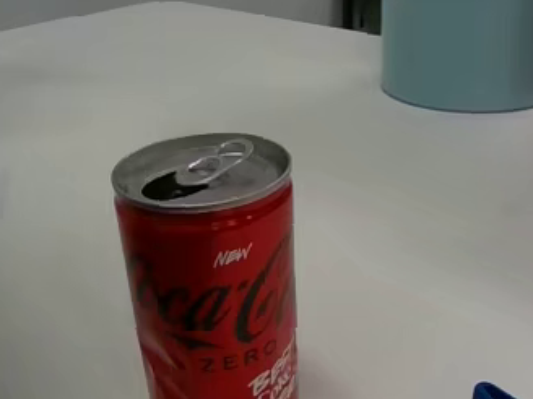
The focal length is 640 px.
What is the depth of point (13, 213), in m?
0.397
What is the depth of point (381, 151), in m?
0.442
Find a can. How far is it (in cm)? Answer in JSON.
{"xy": [208, 247], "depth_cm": 16.7}
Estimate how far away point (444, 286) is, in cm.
29.9
